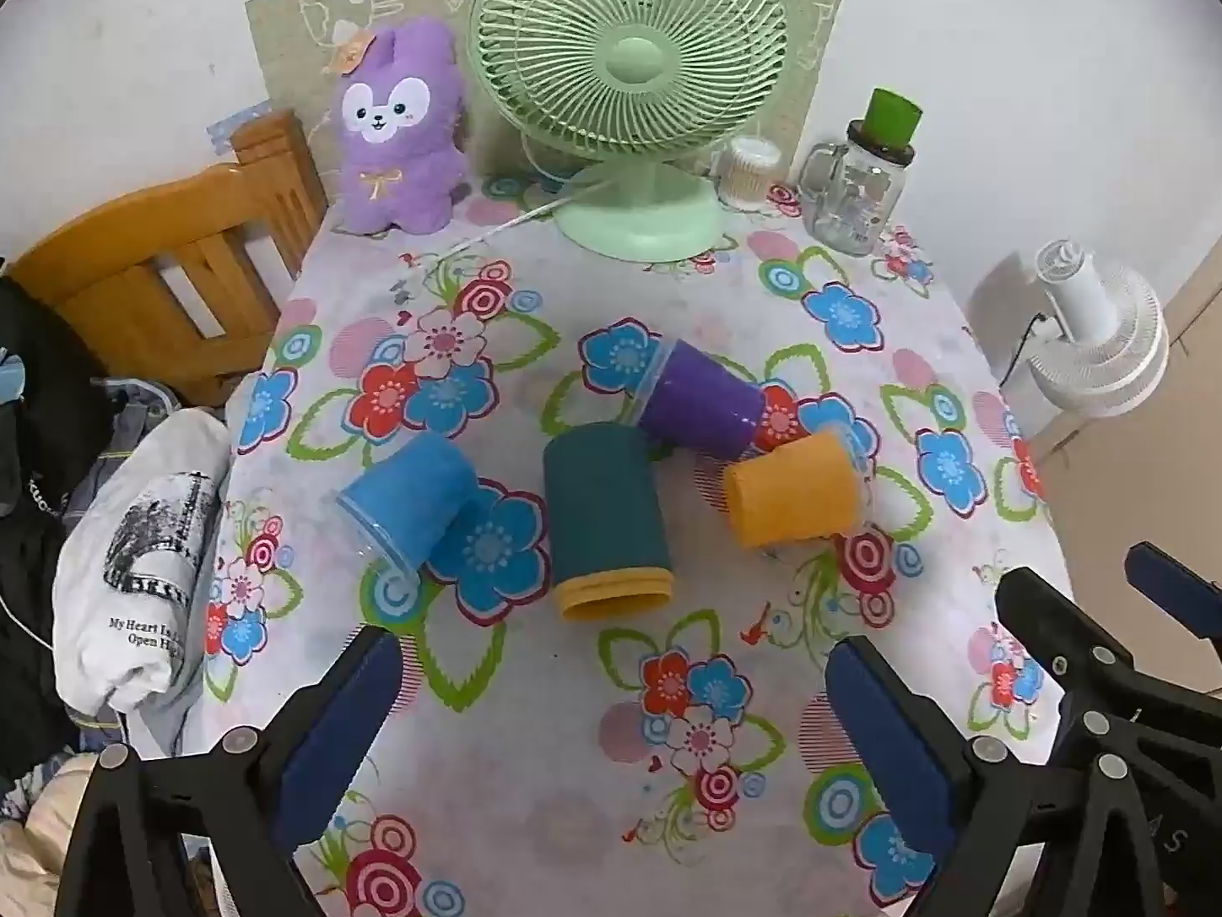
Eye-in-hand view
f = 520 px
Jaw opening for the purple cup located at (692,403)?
0.081 m
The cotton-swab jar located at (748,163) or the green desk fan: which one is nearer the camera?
The green desk fan
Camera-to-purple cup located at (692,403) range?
0.317 m
